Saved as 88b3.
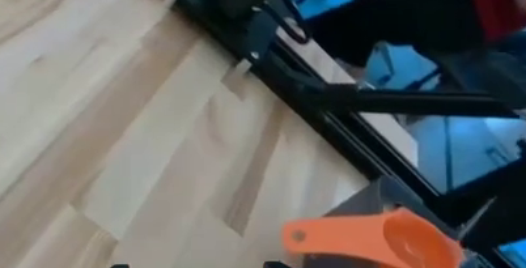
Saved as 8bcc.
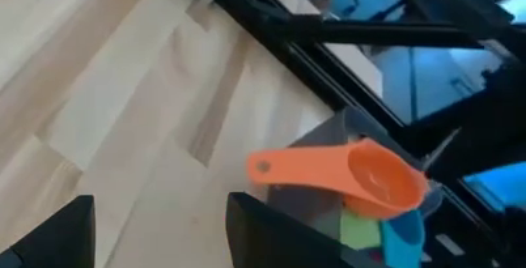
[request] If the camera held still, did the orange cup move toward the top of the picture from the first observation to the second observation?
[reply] yes
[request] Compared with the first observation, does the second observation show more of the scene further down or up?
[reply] down
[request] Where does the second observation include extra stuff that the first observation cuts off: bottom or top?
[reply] bottom
